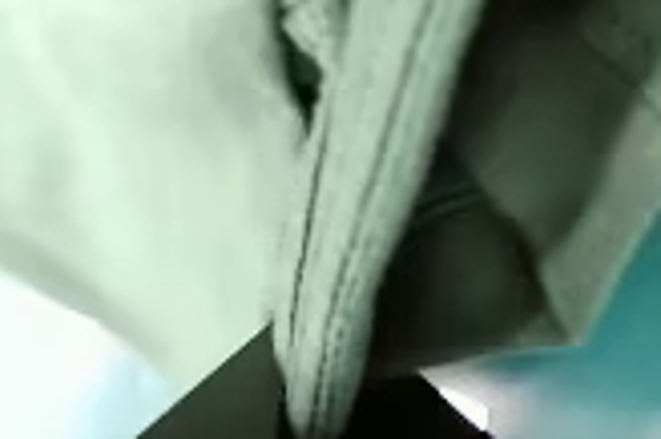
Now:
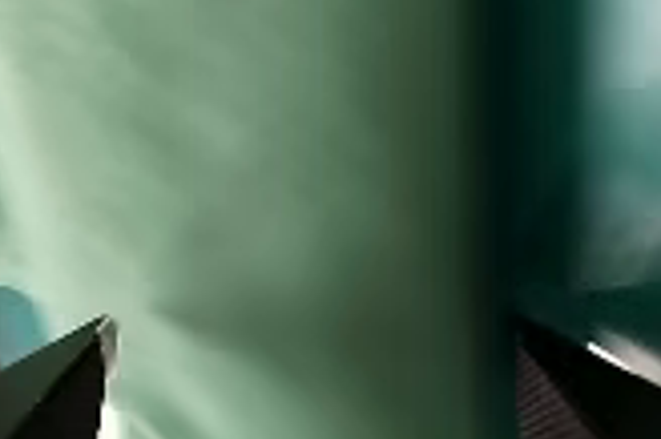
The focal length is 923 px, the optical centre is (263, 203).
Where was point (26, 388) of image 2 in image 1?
on the gripper
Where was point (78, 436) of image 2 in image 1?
on the gripper
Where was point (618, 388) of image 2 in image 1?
on the gripper
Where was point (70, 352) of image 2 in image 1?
on the gripper
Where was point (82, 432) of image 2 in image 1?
on the gripper
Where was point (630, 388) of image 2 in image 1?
on the gripper
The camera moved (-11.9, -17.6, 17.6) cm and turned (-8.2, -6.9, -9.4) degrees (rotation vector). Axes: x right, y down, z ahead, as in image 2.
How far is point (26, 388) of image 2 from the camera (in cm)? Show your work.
Same point in image 1: it moves with the camera, so can't triangulate
Depth by eye ≈ 13.3 cm
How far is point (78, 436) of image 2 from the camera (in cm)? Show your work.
Same point in image 1: it moves with the camera, so can't triangulate
Depth by eye ≈ 15.2 cm
